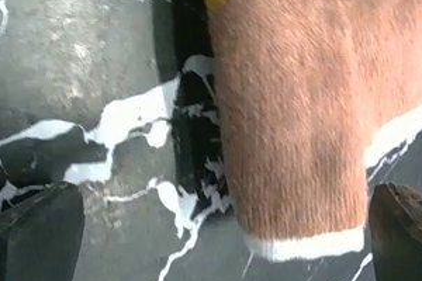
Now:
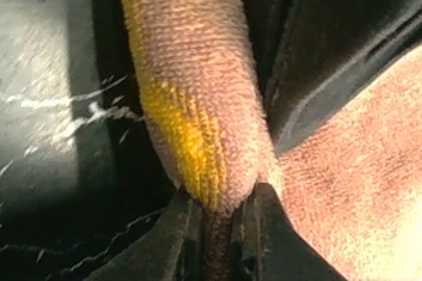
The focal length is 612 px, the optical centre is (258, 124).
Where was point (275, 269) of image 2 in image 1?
on the gripper
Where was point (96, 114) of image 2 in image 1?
out of view
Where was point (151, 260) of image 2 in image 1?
on the gripper
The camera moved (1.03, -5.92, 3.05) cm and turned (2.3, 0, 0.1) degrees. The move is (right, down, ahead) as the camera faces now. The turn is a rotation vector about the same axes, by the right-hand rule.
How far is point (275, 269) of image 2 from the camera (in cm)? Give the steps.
In image 1: it moves with the camera, so can't triangulate
Depth by eye ≈ 8.8 cm
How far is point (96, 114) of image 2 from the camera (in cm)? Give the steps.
In image 1: out of view, so can't triangulate
Depth by eye ≈ 13.2 cm
